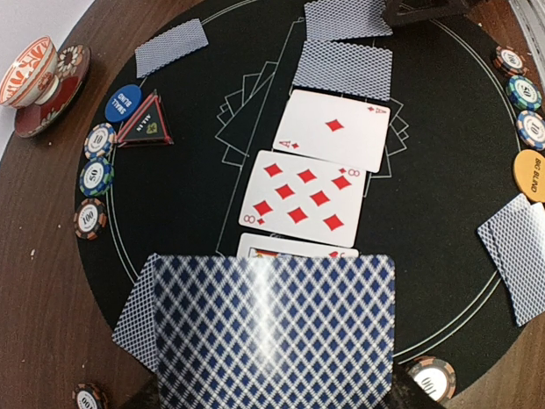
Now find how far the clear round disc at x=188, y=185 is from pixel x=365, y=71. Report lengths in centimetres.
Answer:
The camera can't see the clear round disc from here.
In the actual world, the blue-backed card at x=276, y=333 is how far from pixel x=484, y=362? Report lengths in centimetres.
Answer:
From the blue-backed card at x=276, y=333 to pixel x=484, y=362 it is 19.5 cm.
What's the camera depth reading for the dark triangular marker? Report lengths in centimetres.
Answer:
The distance from the camera to the dark triangular marker comes out to 25.9 cm.
